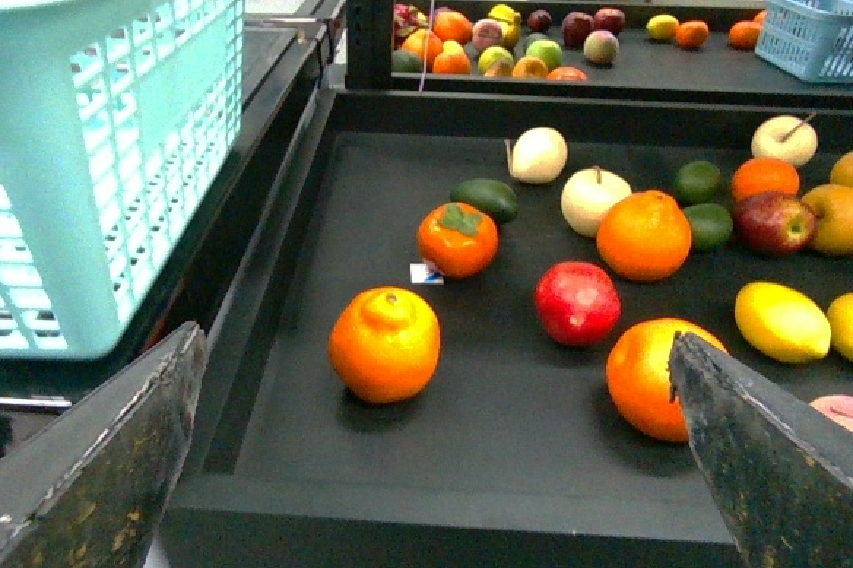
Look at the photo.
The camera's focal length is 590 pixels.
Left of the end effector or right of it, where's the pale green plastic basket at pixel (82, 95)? left
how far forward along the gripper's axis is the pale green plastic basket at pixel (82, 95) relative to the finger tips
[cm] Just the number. 18.5
